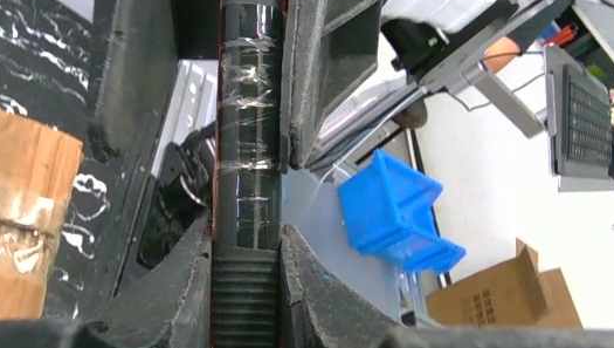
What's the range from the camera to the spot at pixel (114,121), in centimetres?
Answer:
11.4 centimetres
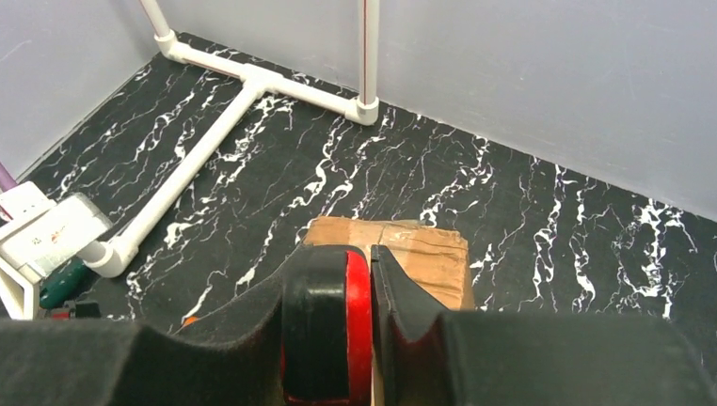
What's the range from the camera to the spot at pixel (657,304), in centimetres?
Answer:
50.7 centimetres
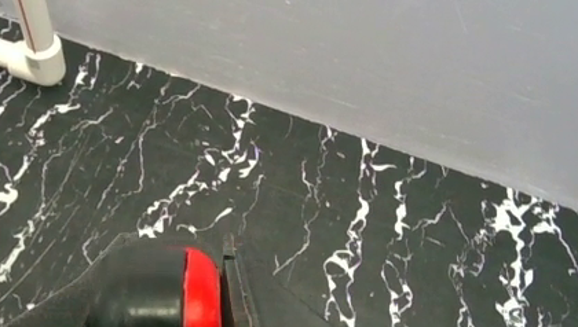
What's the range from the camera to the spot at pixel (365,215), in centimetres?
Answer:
52.8 centimetres
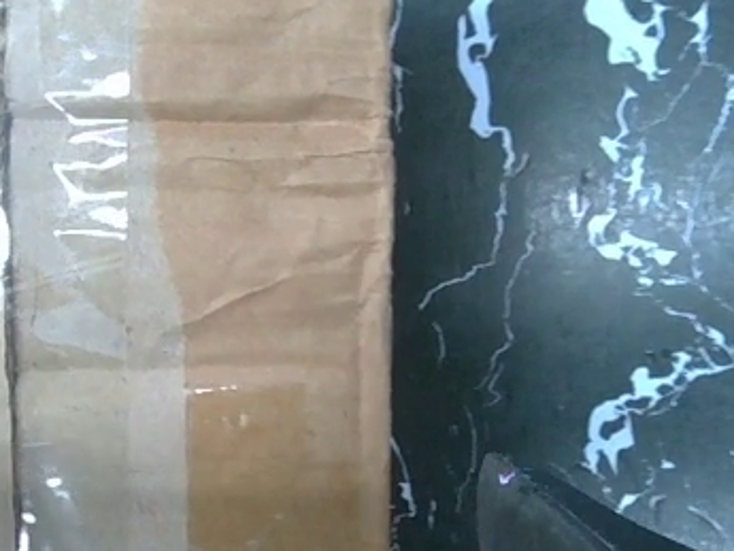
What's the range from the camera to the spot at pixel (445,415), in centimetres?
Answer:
36.1 centimetres
